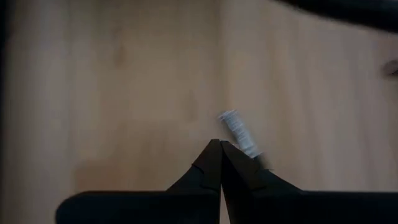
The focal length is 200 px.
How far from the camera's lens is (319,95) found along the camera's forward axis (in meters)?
0.13

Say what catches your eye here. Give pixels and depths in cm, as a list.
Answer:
- battery (239, 134): 11.9 cm

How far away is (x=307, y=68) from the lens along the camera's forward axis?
0.426ft

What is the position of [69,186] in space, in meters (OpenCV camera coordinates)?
(-0.068, 0.038, 0.105)

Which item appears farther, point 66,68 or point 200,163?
point 66,68

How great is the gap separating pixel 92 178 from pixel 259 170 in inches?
3.43

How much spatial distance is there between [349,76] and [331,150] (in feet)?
0.17

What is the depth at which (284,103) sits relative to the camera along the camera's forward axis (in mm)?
125

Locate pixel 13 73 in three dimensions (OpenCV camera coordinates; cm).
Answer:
(-10.2, -2.3, 10.9)

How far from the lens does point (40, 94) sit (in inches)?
4.30

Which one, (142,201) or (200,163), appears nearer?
(142,201)

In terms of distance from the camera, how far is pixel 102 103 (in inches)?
4.42

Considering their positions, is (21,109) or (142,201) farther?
(21,109)

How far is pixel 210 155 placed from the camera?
85mm

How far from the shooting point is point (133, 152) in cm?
11.1

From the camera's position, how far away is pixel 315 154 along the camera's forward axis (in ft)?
0.40

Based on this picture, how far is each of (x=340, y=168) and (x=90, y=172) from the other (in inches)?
5.72

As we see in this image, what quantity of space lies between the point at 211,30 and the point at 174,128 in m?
0.06
